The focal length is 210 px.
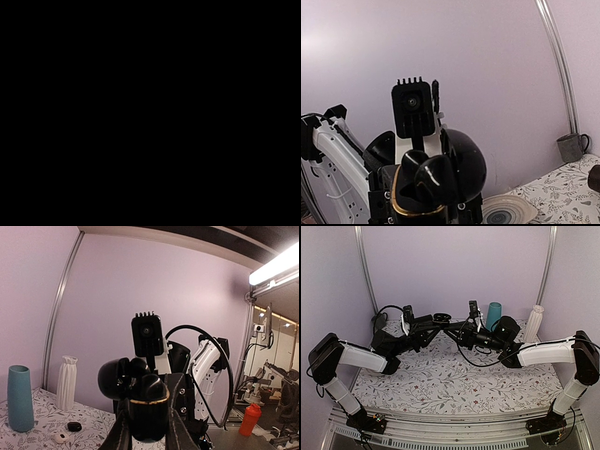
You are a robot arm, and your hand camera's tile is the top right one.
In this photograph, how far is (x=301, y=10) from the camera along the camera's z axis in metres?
0.548

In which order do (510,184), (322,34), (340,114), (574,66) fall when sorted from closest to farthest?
(340,114) → (322,34) → (574,66) → (510,184)

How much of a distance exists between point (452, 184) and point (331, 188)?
0.414m

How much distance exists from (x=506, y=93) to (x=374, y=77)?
0.428 m

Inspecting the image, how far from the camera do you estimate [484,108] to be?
68.7 cm

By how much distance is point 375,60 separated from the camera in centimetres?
61.4

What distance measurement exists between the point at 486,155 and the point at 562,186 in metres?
0.276

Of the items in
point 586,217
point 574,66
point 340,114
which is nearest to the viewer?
point 340,114

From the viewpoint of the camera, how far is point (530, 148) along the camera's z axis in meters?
0.731

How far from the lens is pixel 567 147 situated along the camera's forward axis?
2.244ft

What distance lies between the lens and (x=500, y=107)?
696mm

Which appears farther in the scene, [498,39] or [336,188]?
[498,39]

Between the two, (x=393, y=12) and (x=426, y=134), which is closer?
(x=426, y=134)

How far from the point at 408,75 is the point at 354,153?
1.199 feet

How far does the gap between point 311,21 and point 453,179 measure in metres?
0.749

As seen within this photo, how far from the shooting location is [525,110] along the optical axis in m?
0.713

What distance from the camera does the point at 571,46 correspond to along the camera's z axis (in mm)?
634

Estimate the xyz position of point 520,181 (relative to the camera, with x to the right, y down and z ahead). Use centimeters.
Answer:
(26.4, 25.3, 73.7)

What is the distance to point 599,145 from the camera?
24.55 inches

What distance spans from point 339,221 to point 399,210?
0.775 meters

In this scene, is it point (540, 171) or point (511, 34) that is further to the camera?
point (540, 171)

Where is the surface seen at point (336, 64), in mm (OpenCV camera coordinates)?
(-354, -155, 594)

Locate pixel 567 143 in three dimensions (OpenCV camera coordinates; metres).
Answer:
(0.422, 0.107, 0.684)
